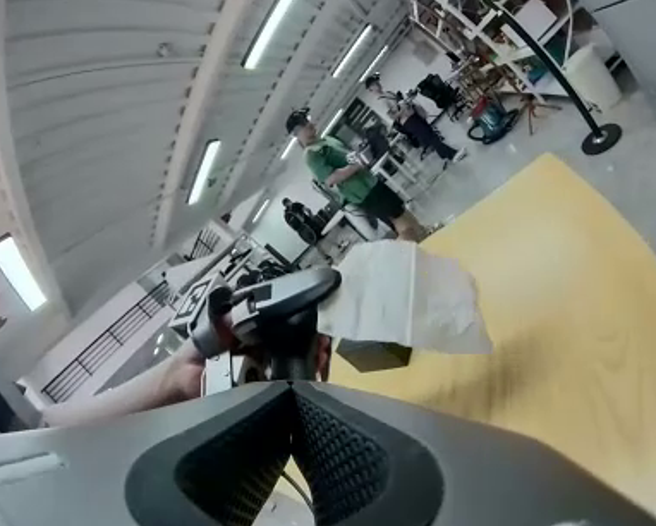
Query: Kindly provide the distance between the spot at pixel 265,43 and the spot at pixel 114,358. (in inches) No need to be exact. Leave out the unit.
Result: 237
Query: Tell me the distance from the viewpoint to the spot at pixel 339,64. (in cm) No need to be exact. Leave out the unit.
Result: 433
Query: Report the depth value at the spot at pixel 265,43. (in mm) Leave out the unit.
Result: 2058
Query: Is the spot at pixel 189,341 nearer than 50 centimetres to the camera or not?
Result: yes
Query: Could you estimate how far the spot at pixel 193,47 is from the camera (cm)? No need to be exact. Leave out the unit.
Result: 175
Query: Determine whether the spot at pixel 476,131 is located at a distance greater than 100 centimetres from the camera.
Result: yes
